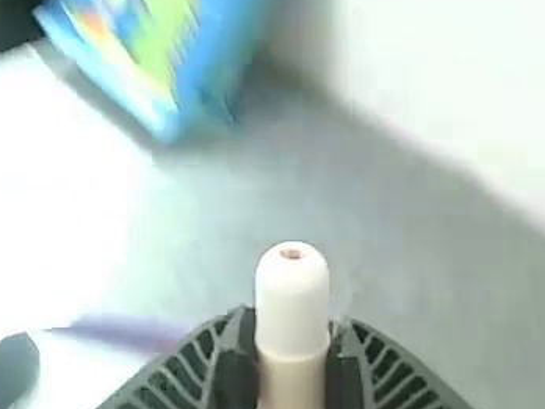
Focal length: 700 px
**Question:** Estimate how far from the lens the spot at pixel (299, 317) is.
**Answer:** ~0.121 m.

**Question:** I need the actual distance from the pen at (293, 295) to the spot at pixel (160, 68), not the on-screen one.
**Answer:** ~0.513 m.

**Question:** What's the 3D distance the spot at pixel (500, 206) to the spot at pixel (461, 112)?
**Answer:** ~0.082 m.

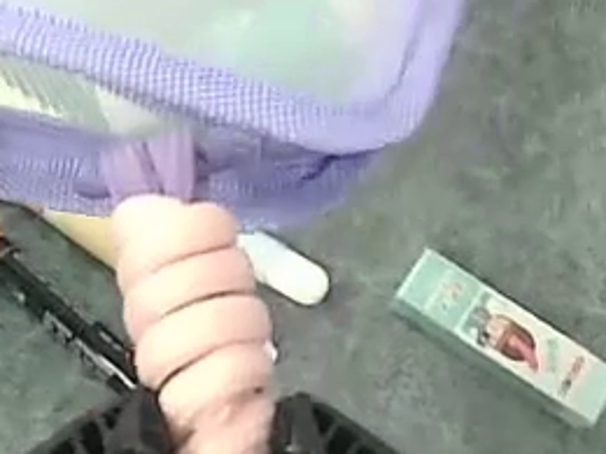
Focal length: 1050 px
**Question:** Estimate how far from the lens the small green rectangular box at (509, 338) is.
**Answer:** ~0.267 m.

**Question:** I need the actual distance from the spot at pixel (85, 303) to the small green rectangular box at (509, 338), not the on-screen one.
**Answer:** ~0.111 m.

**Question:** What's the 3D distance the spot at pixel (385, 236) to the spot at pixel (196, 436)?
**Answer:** ~0.164 m.

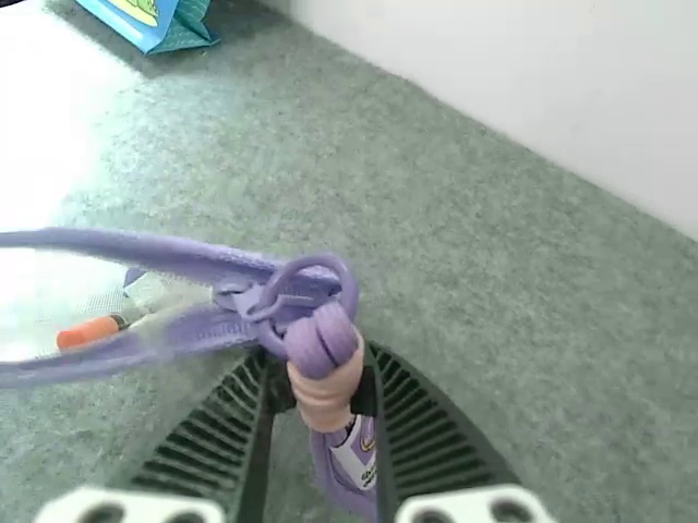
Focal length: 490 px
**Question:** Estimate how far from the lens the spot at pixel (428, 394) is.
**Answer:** ~0.103 m.

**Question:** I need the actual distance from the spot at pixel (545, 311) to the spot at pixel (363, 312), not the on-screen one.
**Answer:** ~0.129 m.

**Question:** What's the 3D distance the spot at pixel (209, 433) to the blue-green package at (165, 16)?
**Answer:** ~0.464 m.

